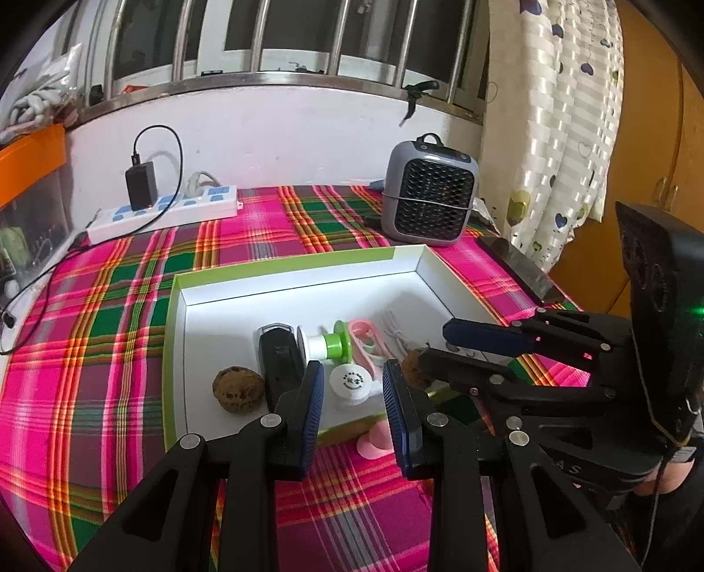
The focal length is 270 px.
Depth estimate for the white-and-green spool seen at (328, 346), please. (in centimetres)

17.2 centimetres.

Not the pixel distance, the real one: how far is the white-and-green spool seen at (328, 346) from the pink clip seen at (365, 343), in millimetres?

31 millimetres.

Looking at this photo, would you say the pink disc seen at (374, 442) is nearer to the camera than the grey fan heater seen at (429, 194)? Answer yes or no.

Yes.

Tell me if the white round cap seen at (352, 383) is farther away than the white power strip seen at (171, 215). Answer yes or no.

No.

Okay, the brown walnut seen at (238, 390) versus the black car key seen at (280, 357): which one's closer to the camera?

The brown walnut.

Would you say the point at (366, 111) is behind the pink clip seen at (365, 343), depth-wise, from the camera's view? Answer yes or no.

Yes.

